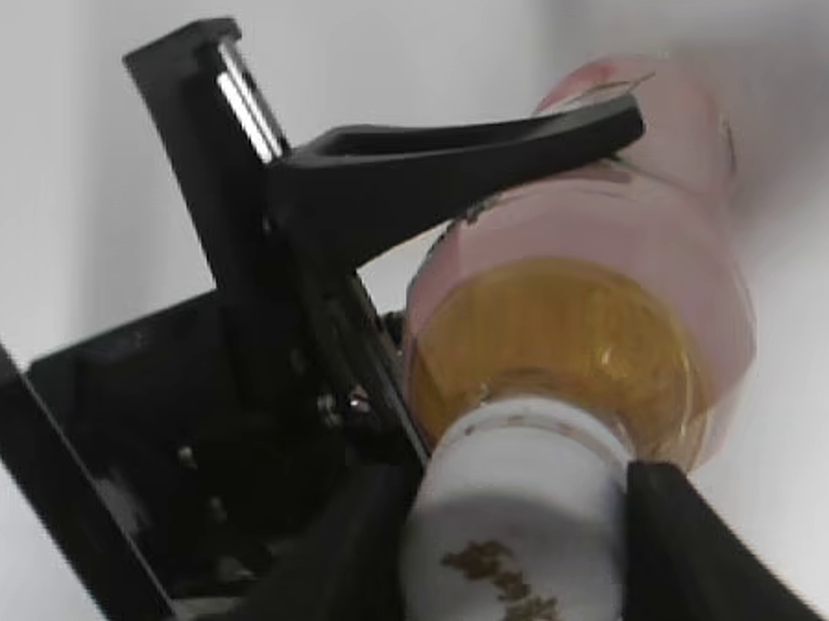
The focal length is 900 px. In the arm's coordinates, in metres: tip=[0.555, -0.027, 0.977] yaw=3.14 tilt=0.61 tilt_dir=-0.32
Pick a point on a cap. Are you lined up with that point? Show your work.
Cap: pixel (512, 559)
Spot straight below the gripper: (518, 533)
Gap right in the picture ~ 0.002 m
Gap up in the picture ~ -0.001 m
Picture right, in the arm's axes = (cos(yaw), sin(yaw)) = (cos(3.14), sin(3.14)) = (-1.000, 0.002)
Picture up, in the arm's axes = (-sin(yaw), cos(yaw)) = (-0.002, -1.000)
Move = gap right * picture right + gap up * picture up = 0.002 * (-1.000, 0.002) + (-0.001) * (-0.002, -1.000) = (-0.002, 0.001) m
Target = tip + move = (0.555, -0.027) + (-0.002, 0.001) = (0.553, -0.026) m
Distance to move = sqrt((-0.002)**2 + 0.001**2) = 0.002 m
Lined up (within 0.02 m)? 0.002 < 0.02, so yes
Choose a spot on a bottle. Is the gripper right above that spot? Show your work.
Bottle: pixel (576, 348)
Spot straight below the gripper: (518, 533)
Gap right in the picture ~ -0.009 m (measured in the arm's xy plane; from this camera angle, the point appears right of the landing spot)
Gap up in the picture ~ 0.017 m
Picture right, in the arm's axes = (cos(yaw), sin(yaw)) = (cos(3.14), sin(3.14)) = (-1.000, 0.002)
Picture up, in the arm's axes = (-sin(yaw), cos(yaw)) = (-0.002, -1.000)
Move = gap right * picture right + gap up * picture up = -0.009 * (-1.000, 0.002) + 0.017 * (-0.002, -1.000) = (0.009, -0.017) m
Target = tip + move = (0.555, -0.027) + (0.009, -0.017) = (0.564, -0.044) m
Distance to move = sqrt(0.009**2 + (-0.017)**2) = 0.019 m
Lined up (within 0.02 m)? 0.019 < 0.02, so yes
